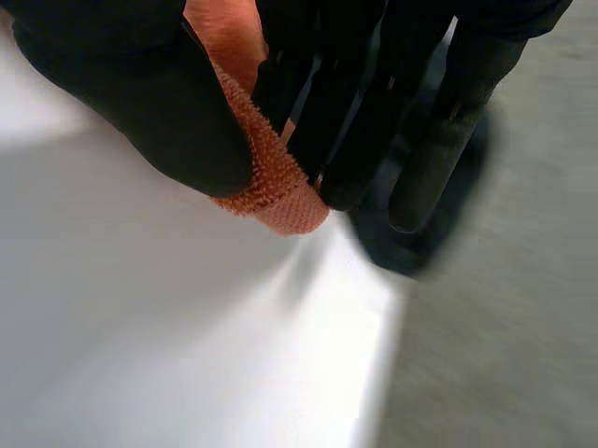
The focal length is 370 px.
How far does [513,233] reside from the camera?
2.136ft

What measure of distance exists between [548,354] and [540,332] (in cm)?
5.6

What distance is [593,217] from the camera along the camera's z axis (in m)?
0.591

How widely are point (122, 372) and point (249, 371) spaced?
50 millimetres

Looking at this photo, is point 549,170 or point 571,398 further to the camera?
point 571,398

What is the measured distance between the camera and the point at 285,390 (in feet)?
0.500

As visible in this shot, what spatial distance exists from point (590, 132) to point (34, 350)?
696 mm

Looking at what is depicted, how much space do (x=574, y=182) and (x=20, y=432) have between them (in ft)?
2.350

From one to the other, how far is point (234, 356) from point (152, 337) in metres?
0.033

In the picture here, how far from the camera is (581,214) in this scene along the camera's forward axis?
1.953 feet

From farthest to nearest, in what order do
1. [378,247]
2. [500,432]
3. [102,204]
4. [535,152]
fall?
1. [500,432]
2. [535,152]
3. [378,247]
4. [102,204]

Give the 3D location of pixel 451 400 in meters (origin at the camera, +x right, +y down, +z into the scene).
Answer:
(0.378, 0.436, 0.884)

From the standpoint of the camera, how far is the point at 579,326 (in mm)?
681

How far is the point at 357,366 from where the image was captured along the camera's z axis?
0.191 m

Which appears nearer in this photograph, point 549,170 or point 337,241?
point 337,241

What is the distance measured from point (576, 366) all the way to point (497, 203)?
15.15 inches

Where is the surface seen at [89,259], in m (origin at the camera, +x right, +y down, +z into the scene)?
(-0.064, 0.012, 0.113)

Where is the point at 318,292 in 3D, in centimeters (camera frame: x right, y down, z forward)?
(1.2, 3.7, 19.2)

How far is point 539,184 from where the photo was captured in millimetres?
599

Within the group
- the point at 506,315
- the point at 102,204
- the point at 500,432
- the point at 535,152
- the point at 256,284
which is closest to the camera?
the point at 102,204

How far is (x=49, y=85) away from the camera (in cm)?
12.9

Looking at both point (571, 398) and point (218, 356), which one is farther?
point (571, 398)

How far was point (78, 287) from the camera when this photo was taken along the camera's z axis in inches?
4.23
